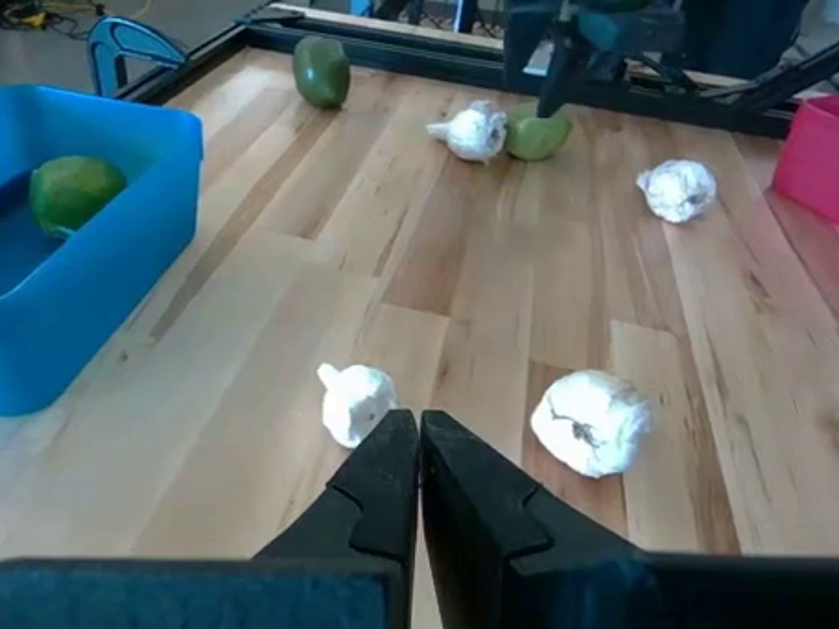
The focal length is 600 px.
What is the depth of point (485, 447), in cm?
8.7
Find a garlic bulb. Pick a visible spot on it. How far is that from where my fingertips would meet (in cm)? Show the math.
Where the fingertips would meet: at (422, 441), depth ~ 11.0 cm
Garlic bulb: at (590, 417), depth ~ 23.2 cm
Ahead = object depth - fingertip depth = 23.2 - 11.0 = 12.2 cm
Right of the fingertips ~ 7.7 cm
Down from the fingertips ~ 1.2 cm
Total distance = sqrt(ahead**2 + right**2 + down**2) = sqrt(12.2**2 + 7.7**2 + 1.2**2) = 14.5 cm
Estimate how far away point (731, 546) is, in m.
0.233
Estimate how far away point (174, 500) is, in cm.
22.8
